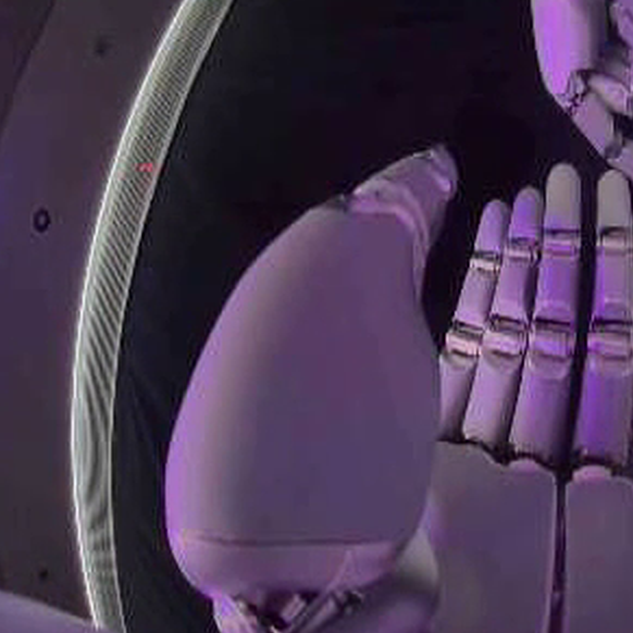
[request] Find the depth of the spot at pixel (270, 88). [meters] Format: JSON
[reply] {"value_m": 0.885}
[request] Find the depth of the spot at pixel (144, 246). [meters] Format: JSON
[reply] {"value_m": 1.159}
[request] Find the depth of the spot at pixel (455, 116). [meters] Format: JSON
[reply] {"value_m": 0.539}
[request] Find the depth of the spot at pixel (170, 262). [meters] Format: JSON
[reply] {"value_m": 1.021}
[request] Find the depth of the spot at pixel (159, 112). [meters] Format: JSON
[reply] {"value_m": 1.163}
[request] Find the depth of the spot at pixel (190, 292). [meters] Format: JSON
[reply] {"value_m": 0.935}
